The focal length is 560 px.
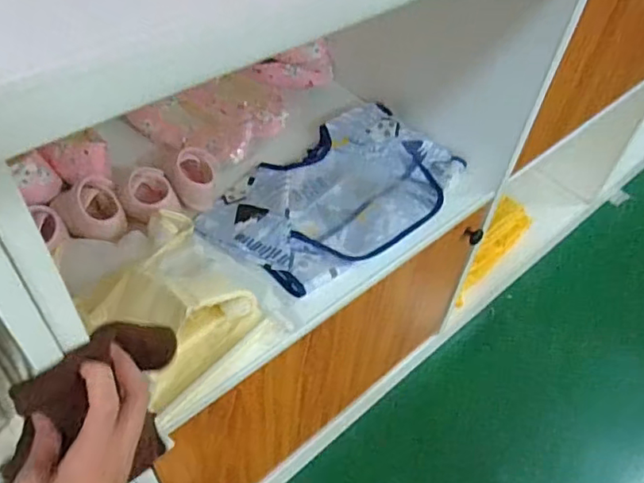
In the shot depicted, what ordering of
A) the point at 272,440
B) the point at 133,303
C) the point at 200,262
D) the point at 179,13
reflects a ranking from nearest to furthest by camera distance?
the point at 133,303 → the point at 200,262 → the point at 272,440 → the point at 179,13

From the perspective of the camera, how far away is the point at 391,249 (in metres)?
0.705

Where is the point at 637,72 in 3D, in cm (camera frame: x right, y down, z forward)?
(51.7, -27.7, 91.3)

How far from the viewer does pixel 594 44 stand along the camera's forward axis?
73.1 cm

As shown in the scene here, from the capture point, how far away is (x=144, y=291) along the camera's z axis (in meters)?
0.571

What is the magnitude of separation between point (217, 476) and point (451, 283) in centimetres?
47.0

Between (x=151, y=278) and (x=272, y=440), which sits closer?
(x=151, y=278)

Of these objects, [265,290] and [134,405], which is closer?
[134,405]

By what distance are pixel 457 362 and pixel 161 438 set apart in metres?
0.922

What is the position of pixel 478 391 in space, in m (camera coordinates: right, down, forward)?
(0.359, 0.344, 1.278)

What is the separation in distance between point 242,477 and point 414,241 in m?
0.415

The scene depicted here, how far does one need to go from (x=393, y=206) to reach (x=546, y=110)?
0.808 feet

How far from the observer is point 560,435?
116.7 centimetres

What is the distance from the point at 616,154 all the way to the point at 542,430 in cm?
61.9

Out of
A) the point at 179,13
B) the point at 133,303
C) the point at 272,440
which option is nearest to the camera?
the point at 133,303

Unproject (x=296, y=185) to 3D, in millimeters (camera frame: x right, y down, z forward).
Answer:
(-35, -77, 763)

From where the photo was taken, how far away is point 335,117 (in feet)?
2.738

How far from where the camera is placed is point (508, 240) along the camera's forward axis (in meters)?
1.214

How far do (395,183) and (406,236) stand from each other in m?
0.100

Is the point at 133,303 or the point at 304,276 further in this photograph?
the point at 304,276

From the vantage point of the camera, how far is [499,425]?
123.4 centimetres

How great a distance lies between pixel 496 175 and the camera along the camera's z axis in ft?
2.541

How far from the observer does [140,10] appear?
830mm
